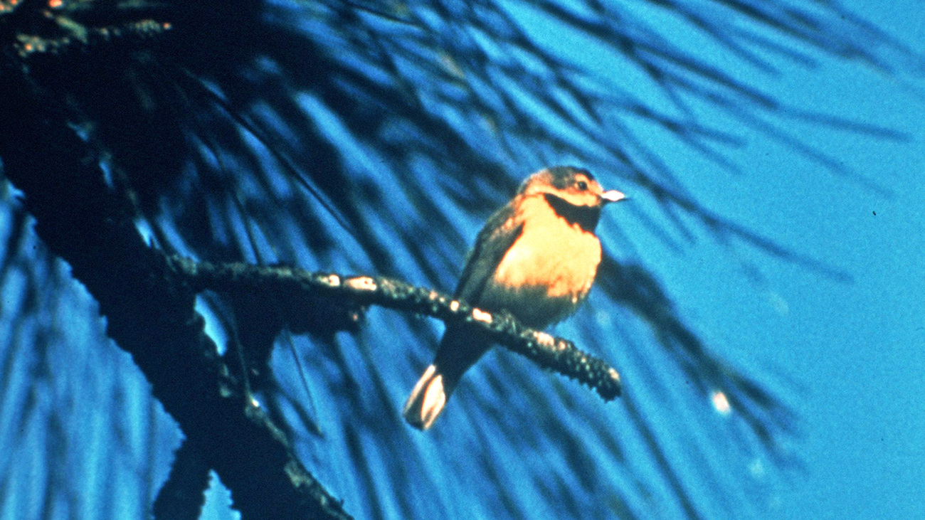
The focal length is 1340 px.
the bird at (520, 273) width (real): 1.9 inches
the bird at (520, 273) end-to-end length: 4.8 inches
